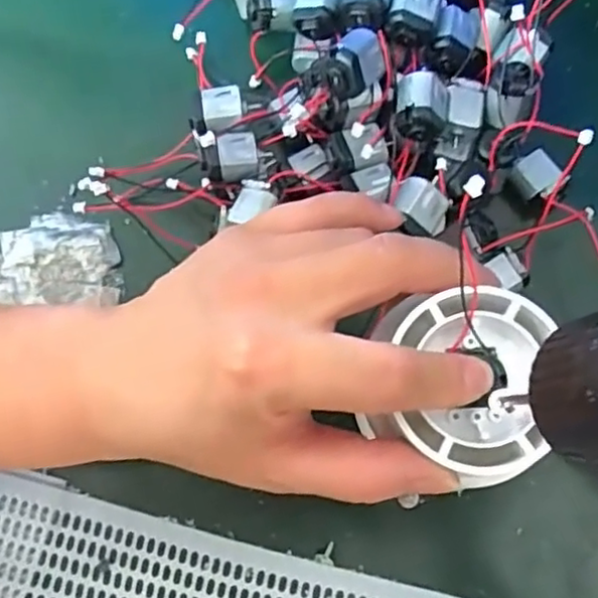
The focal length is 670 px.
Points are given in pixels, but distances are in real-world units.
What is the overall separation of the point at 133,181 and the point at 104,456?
0.12 metres

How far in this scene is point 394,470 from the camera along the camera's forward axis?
0.19 m

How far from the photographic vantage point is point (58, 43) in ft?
1.07

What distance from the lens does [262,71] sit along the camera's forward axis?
0.30 m

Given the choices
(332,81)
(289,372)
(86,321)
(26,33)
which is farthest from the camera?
(26,33)

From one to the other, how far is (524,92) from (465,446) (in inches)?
5.74

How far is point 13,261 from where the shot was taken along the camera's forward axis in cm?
29.4

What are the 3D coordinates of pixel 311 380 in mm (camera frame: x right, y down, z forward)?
(3, 21, 171)

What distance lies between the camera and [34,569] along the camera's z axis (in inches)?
10.41

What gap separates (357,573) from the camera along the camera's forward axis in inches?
10.19

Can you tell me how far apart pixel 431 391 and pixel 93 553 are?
166 mm

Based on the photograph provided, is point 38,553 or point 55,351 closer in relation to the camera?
point 55,351

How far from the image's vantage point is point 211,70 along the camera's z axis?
0.30 metres

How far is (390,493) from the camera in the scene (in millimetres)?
192

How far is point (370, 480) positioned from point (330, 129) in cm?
14.5

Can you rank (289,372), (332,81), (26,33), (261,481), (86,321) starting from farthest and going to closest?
(26,33)
(332,81)
(86,321)
(261,481)
(289,372)

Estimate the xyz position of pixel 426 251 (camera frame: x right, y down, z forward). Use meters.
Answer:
(0.037, -0.014, 0.193)

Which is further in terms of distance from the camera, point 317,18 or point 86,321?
point 317,18

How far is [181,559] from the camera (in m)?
0.26

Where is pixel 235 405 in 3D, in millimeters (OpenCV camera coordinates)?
(-17, 28, 177)

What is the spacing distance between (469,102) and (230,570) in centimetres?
20.9

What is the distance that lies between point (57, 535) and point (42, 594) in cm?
2.2
